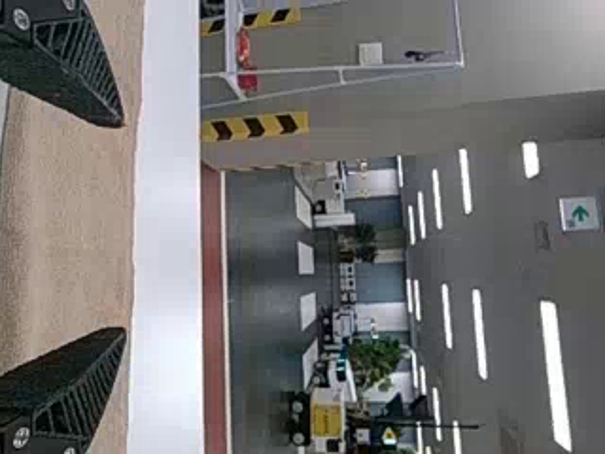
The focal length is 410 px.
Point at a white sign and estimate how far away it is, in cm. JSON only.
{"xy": [579, 207], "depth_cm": 275.1}
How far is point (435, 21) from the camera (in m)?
2.152
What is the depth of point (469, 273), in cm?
637.8
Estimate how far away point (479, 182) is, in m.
5.630
